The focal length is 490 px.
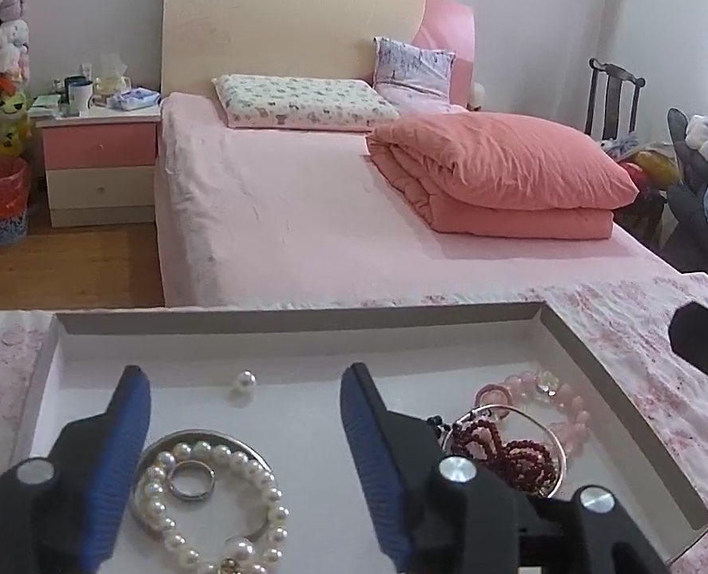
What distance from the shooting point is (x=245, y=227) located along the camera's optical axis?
1059mm

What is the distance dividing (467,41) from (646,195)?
1157 mm

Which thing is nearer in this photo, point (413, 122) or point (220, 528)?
point (220, 528)

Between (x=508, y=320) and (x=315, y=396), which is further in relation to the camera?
(x=508, y=320)

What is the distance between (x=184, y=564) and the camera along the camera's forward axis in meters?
0.17

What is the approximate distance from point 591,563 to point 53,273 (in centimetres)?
173.8

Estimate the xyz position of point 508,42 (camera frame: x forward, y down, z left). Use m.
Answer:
(2.402, -1.312, -0.923)

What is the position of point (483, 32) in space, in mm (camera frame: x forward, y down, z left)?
(2312, -1318, -755)

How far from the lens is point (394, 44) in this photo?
1.99 meters

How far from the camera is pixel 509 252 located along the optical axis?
3.966 ft

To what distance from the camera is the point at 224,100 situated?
1.66 meters

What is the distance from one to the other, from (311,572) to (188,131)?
1.56 m

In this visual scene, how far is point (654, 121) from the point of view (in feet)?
7.83

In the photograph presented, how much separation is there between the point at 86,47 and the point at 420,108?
1442 millimetres

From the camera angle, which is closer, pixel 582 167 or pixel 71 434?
pixel 71 434

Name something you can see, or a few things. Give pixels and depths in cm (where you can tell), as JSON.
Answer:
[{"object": "loose pearl", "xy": [243, 381], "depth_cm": 25.9}, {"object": "shallow white tray", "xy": [57, 369], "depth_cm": 22.7}, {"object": "bedside table", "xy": [97, 152], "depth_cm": 157.6}, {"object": "silver ring", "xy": [191, 480]}, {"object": "white pearl bracelet", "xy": [277, 516]}, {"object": "pink bed", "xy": [289, 215], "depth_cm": 114.4}]

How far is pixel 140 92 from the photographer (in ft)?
5.58

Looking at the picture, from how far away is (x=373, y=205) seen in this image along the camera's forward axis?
127.7 centimetres
